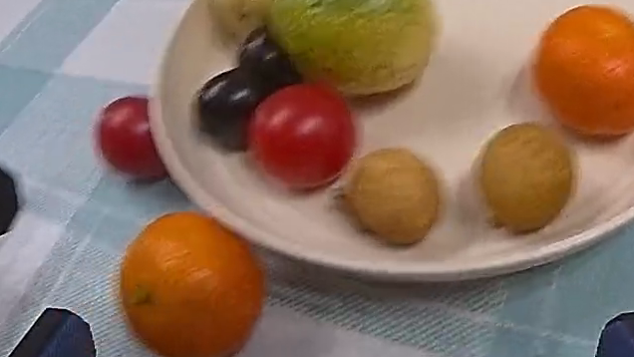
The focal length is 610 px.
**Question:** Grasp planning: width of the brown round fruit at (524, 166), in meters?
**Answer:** The estimated width of the brown round fruit at (524, 166) is 0.025 m.

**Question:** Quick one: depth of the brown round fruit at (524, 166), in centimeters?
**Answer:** The range from the camera to the brown round fruit at (524, 166) is 14.7 cm.

